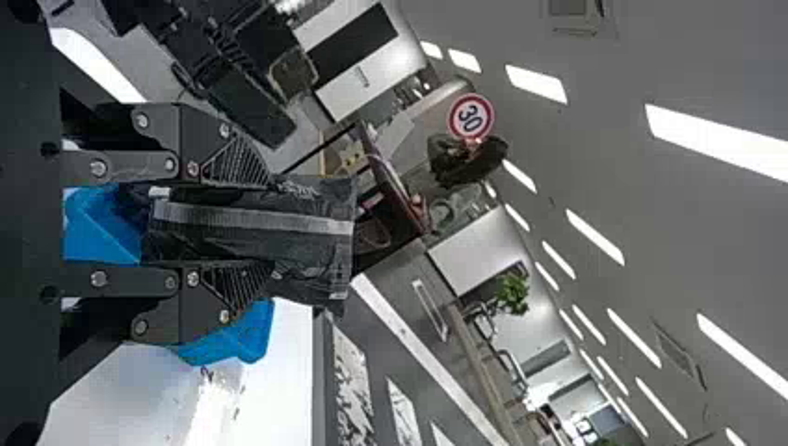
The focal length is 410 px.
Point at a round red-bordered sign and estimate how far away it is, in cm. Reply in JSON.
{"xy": [471, 116], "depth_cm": 364.9}
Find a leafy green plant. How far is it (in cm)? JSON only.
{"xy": [513, 283], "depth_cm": 748.8}
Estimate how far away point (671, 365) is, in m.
4.80
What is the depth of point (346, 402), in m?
2.35
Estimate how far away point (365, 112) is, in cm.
715.5
